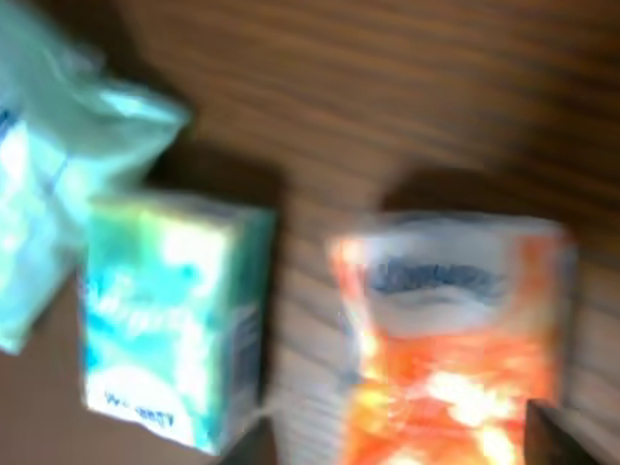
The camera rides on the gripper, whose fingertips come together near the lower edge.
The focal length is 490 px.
the teal tissue pack at (x=180, y=246) horizontal side vs hand: Left.
end effector aim correction toward the packet at (x=450, y=278): 0.6 inches right and 0.9 inches up.
forward end effector travel left to the teal tissue pack at (x=180, y=246): 2.0 inches.
the packet at (x=450, y=278) camera depth: 4.3 inches.
